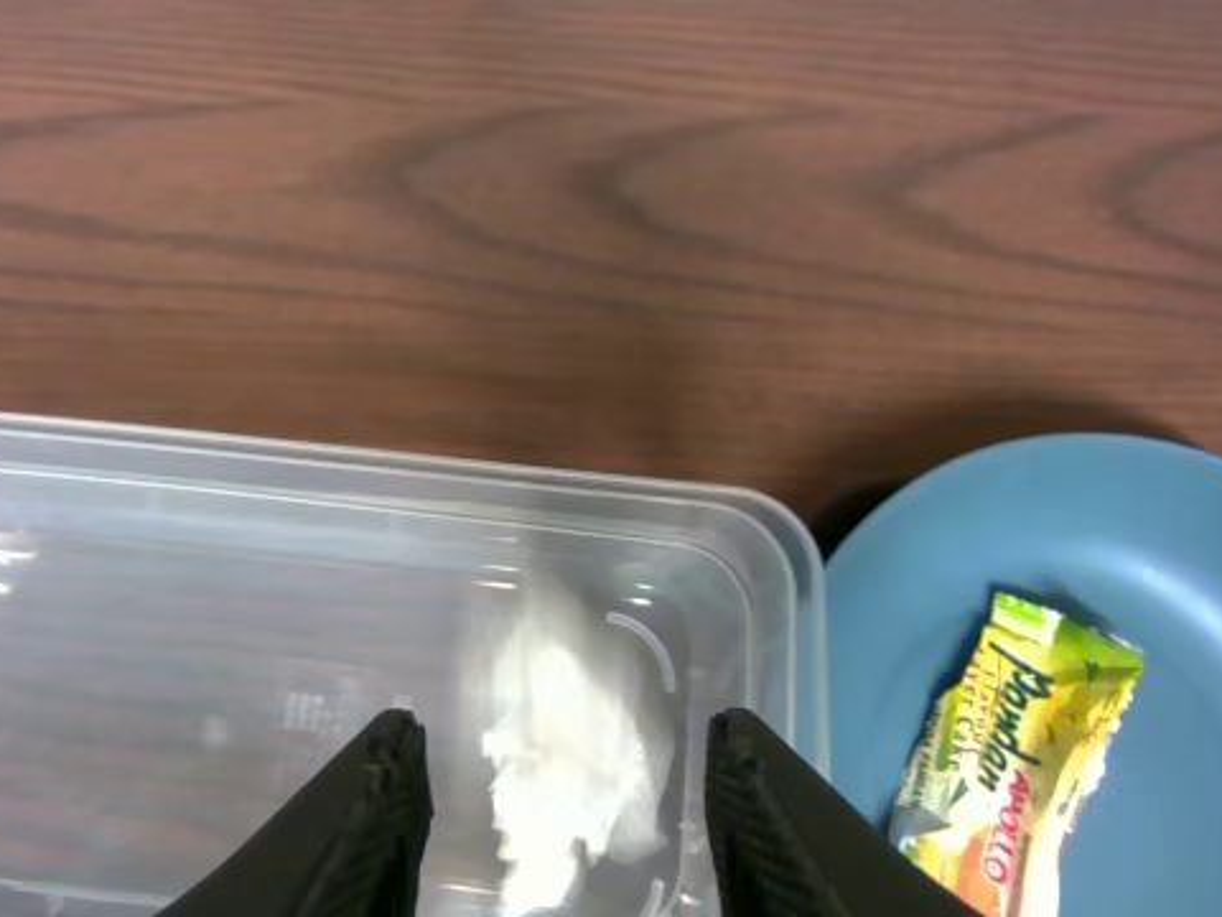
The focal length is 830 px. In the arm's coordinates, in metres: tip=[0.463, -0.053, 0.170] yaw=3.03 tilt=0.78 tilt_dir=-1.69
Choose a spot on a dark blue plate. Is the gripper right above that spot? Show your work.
Dark blue plate: at (1121, 523)
Going straight down, the gripper lands at: (547, 746)
Error right in the picture ≈ 0.179 m
Error up in the picture ≈ 0.067 m
Picture right, in the arm's axes = (cos(yaw), sin(yaw)) = (cos(3.03), sin(3.03)) = (-0.994, 0.111)
Picture up, in the arm's axes = (-sin(yaw), cos(yaw)) = (-0.111, -0.994)
Move = error right × picture right + error up × picture up = 0.179 × (-0.994, 0.111) + 0.067 × (-0.111, -0.994) = (-0.185, -0.047) m
Goal = tip + move = (0.463, -0.053) + (-0.185, -0.047) = (0.278, -0.100) m
Length of the move = √((-0.185)² + (-0.047)²) = 0.191 m
Lined up (within 0.02 m)? 0.191 ≥ 0.02, so no
